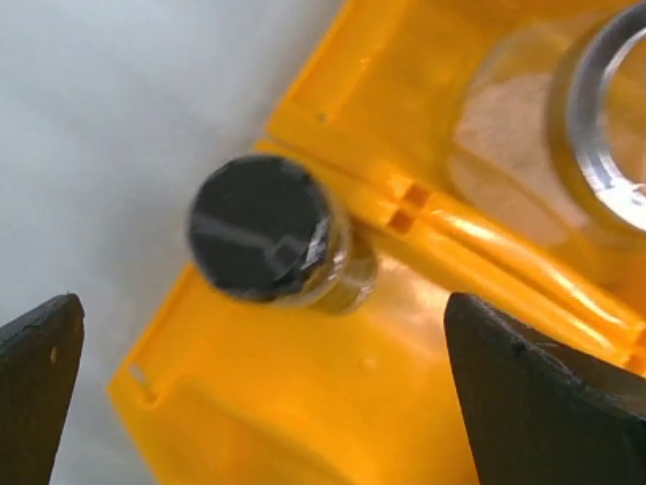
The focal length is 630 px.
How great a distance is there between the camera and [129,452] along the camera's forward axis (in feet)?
0.89

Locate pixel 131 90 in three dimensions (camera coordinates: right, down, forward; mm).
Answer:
(-83, -66, 264)

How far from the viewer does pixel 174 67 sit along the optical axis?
10.46 inches

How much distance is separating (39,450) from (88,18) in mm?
205

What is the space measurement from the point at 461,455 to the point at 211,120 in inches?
7.30

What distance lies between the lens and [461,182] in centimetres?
26.6

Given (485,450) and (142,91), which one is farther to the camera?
(142,91)

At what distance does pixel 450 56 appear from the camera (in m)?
0.28

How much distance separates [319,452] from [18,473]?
0.19m

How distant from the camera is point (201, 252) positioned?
0.17 m

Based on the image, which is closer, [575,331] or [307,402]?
[575,331]

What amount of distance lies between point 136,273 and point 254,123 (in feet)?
0.28

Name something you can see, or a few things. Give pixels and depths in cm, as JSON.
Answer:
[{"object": "black-capped spice jar", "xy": [262, 227], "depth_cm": 16.7}]

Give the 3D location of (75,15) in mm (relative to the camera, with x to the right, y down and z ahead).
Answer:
(-107, -99, 260)

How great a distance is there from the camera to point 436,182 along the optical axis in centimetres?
27.7

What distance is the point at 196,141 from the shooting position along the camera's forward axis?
0.881 ft

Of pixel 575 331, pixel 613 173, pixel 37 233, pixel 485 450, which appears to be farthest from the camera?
pixel 37 233

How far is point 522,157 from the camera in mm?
271
